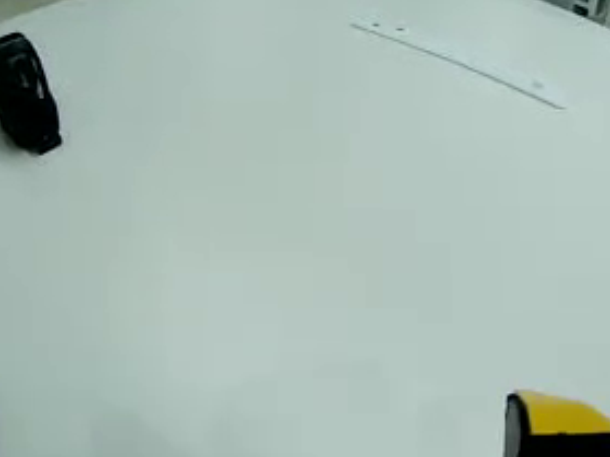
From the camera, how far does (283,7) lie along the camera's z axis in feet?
2.036

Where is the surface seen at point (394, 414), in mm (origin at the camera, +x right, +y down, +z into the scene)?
(45, 92, 213)

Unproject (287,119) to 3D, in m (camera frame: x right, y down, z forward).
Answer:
(-0.014, -0.094, 0.393)

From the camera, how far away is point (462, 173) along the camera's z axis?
0.357 metres

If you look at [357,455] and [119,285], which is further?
[119,285]

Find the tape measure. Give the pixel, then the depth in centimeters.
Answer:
(25,92), 30.9 centimeters

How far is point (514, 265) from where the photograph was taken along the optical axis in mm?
289

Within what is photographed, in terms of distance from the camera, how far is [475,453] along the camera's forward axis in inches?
7.80

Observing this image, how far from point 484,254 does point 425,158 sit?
108mm

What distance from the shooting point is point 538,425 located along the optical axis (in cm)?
7.4

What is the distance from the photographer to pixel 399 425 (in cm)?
20.9

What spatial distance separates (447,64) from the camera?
1.699 ft

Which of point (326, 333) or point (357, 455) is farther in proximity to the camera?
point (326, 333)

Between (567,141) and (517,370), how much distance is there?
0.291m

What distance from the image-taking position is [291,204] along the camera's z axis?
0.314 meters

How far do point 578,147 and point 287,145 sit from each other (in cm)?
30.2

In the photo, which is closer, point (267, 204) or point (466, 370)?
point (466, 370)

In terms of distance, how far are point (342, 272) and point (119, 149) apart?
0.202 m
